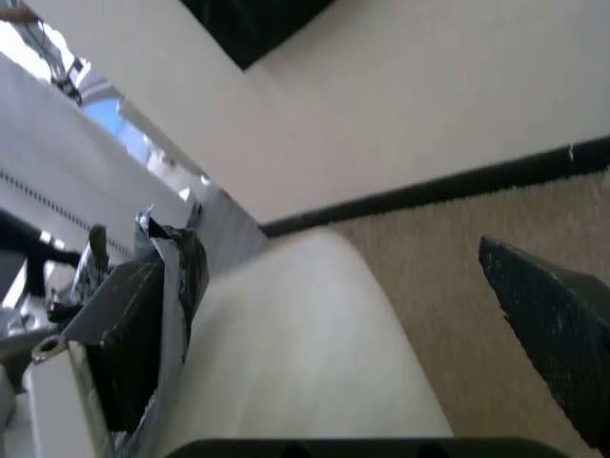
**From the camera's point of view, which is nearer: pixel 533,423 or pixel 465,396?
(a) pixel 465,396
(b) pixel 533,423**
b

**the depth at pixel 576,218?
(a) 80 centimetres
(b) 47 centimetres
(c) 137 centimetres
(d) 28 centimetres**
b

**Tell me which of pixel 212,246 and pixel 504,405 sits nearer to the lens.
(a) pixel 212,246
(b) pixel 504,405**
b

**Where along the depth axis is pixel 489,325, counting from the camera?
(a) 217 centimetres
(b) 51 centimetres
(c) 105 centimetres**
b

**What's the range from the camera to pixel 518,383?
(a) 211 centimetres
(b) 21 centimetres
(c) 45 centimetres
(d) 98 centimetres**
c

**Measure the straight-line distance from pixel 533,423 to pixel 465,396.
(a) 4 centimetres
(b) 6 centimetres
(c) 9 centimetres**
c

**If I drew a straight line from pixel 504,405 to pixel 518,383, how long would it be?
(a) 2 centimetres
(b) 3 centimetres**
b

